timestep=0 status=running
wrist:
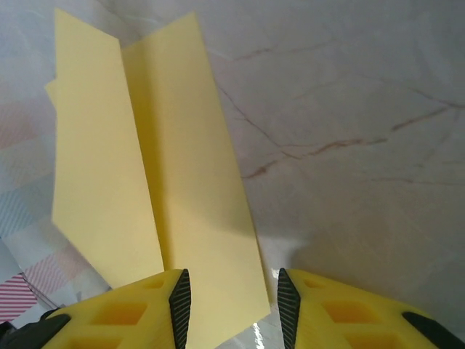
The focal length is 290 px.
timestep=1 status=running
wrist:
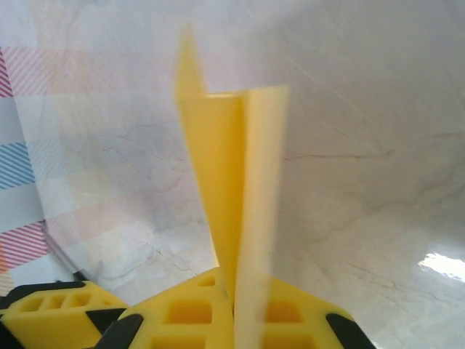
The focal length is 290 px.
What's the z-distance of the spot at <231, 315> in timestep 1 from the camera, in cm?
6.2 cm from the camera.
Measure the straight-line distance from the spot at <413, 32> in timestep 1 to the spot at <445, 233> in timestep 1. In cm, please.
It's about 6.6 cm.
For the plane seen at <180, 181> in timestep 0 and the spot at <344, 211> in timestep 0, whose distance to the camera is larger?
The plane seen at <180, 181> in timestep 0 is deeper.
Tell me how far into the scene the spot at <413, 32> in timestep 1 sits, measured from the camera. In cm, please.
It's roughly 8.7 cm from the lens.
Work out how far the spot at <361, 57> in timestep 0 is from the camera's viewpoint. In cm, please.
Its depth is about 5.5 cm.
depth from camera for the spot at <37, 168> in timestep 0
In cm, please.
It's roughly 21.5 cm from the lens.
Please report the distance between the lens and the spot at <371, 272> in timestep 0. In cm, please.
Looks like 7.5 cm.
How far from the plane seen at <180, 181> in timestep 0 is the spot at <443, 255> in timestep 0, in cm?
About 8.2 cm, straight-line.
